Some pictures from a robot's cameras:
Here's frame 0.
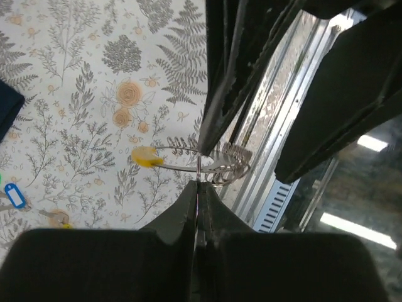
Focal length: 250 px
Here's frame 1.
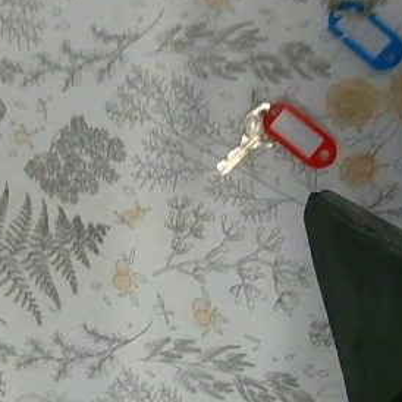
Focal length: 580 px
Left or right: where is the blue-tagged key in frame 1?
right

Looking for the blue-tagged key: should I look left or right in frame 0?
left

